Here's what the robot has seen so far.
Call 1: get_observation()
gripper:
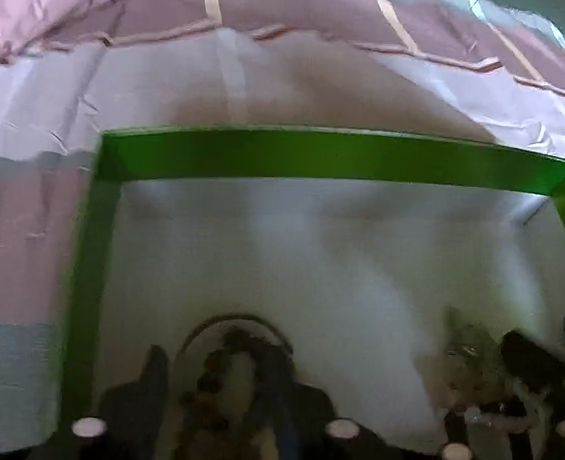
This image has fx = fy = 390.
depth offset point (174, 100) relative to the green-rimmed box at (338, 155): 0.093 m
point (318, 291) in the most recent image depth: 0.202 m
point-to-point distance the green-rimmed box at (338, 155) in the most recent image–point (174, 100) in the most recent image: 0.154 m
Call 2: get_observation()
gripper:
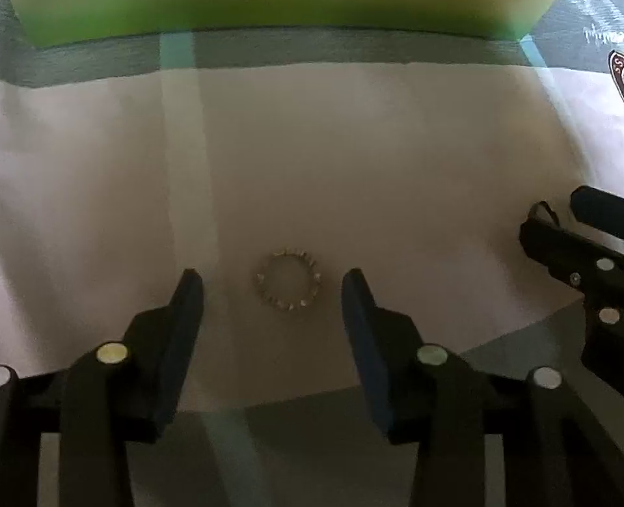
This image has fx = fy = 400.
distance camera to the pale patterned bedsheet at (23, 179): 0.120 m
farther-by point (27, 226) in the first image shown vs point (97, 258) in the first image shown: 0.056 m
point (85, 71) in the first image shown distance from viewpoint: 0.283 m
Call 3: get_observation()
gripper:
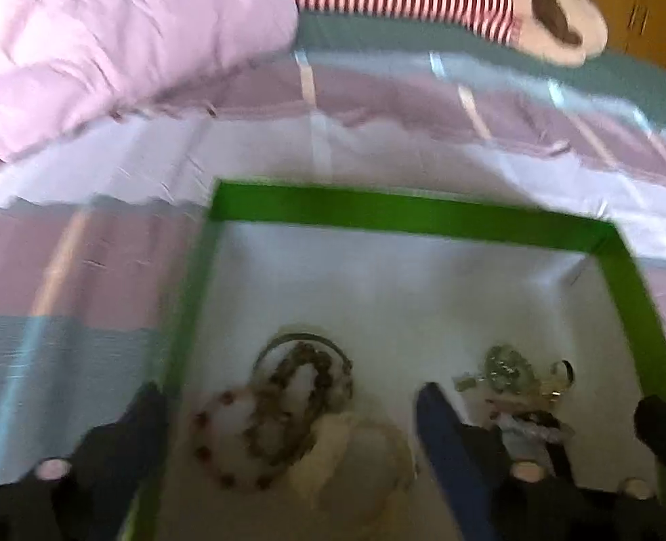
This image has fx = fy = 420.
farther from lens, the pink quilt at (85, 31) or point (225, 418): The pink quilt at (85, 31)
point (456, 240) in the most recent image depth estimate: 0.264 m
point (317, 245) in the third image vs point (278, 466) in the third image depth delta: 0.071 m
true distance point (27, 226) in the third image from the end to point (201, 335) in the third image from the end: 0.130 m
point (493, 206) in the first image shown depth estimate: 0.220 m
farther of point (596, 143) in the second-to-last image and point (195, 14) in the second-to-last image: Point (596, 143) in the second-to-last image
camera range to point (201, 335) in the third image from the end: 0.181 m
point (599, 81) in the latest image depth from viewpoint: 0.690 m
